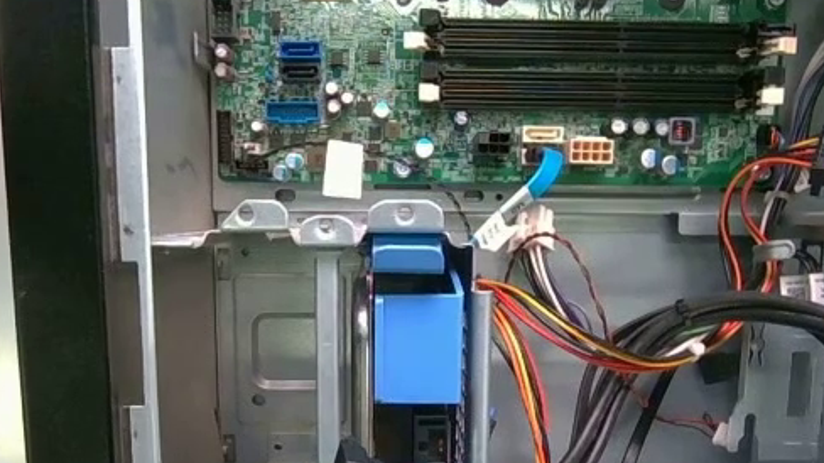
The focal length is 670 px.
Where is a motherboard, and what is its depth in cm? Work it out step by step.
Position in the image: (455, 36)
Endpoints: (210, 40), (792, 40)
Span in the image = 792 - 210 = 582 px
True span ≈ 24.6 cm
Depth = focal length · true span / span in the image = 670 · 24.6 / 582 = 28.3 cm
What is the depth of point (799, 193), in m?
0.28
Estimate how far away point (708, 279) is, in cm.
32.0
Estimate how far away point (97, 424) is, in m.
0.14
